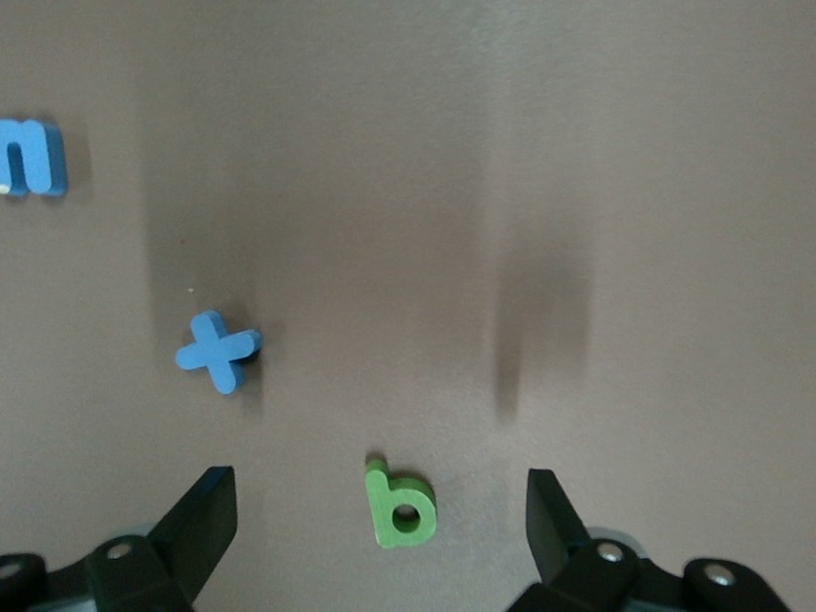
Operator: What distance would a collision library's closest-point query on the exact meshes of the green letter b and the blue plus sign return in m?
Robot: 0.054 m
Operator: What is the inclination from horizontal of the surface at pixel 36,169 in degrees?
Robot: 7°
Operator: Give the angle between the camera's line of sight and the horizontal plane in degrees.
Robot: 80°
